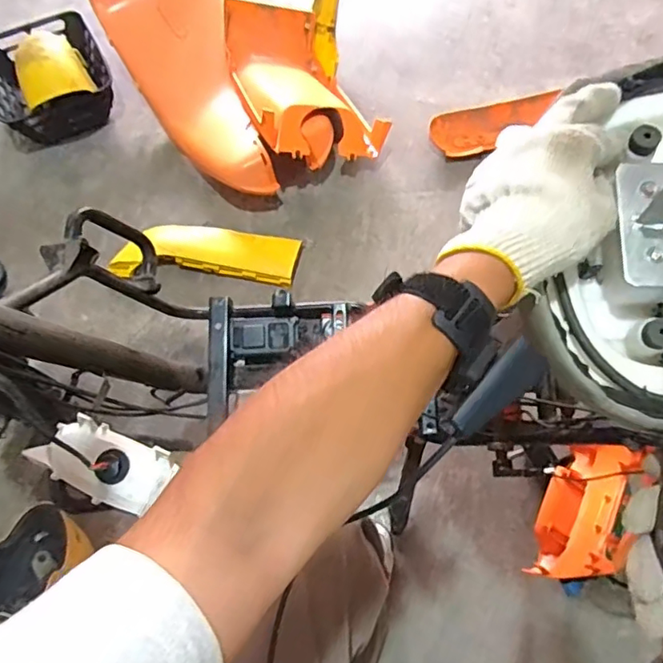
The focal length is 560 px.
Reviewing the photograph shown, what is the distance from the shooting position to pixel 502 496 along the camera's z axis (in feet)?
3.083

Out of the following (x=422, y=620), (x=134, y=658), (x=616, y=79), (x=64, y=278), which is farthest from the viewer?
(x=422, y=620)

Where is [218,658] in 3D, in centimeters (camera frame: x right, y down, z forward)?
(-4.3, 12.5, 20.9)

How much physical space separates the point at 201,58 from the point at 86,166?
364 mm

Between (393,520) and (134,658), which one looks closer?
(134,658)

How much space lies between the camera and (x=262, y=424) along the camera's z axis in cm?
25.1

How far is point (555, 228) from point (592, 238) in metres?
0.031

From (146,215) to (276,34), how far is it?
560 millimetres

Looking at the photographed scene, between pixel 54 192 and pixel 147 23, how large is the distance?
0.446 meters

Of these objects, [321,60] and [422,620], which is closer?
[422,620]

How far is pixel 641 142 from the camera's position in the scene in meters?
0.397

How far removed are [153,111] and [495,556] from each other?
1193 mm

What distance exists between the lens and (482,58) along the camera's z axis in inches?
56.58

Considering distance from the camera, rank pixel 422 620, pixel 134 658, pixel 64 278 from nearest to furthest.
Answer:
pixel 134 658 → pixel 64 278 → pixel 422 620

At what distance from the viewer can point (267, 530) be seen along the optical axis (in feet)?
0.788

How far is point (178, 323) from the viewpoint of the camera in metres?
1.123

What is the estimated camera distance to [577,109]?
1.240 ft

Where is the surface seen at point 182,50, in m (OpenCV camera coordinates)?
(-0.342, -0.647, 1.310)

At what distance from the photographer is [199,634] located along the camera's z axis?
8.08 inches

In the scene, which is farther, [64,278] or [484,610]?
[484,610]

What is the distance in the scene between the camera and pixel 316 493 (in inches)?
10.01

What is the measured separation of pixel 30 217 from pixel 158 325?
0.421 meters

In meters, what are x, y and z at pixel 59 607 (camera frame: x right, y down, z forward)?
(-0.102, 0.104, 0.208)
